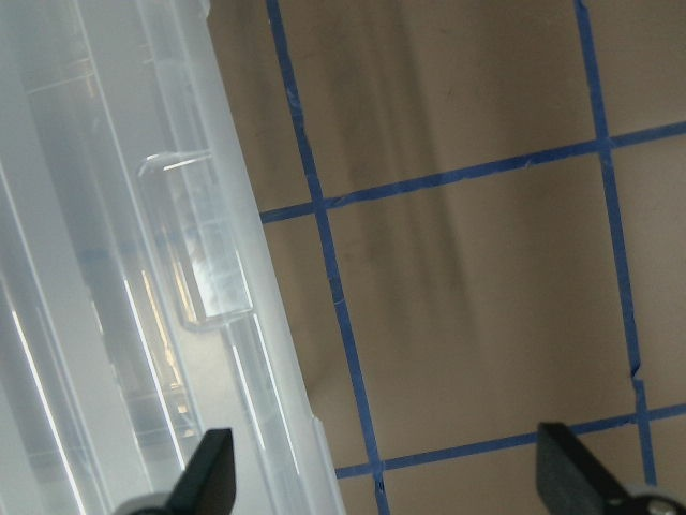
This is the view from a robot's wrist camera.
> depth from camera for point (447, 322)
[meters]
That's 0.43 meters.
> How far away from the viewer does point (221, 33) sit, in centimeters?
Its depth is about 40 centimeters.
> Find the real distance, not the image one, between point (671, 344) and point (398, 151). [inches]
I get 11 inches.
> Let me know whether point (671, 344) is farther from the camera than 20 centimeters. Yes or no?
Yes.
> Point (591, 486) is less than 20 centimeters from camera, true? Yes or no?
Yes.
